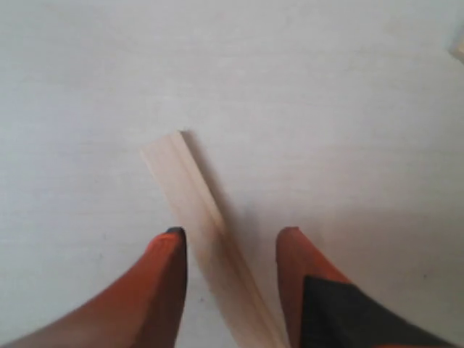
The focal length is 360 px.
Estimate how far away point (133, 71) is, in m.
0.148
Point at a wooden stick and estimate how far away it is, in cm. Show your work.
Location: (168, 157)
Opposite edges: (196, 256), (232, 237)
Size in the image = √((232 - 196)² + (256 - 237)²) = 41 px
Real size ≈ 1.6 cm
Depth = focal length · real size / size in the image = 360 · 1.6 / 41 = 14.0 cm
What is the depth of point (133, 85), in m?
0.148
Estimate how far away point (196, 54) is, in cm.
15.0
